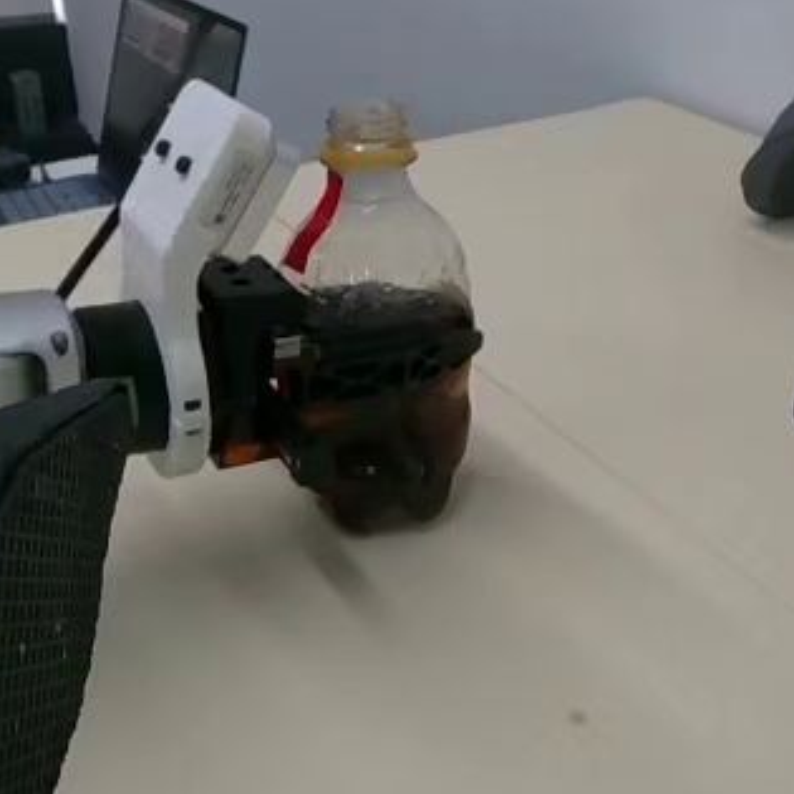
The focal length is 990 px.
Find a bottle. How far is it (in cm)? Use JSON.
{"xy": [376, 263], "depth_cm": 31.6}
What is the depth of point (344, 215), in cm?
32.3
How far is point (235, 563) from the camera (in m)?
0.340
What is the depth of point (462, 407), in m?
0.346
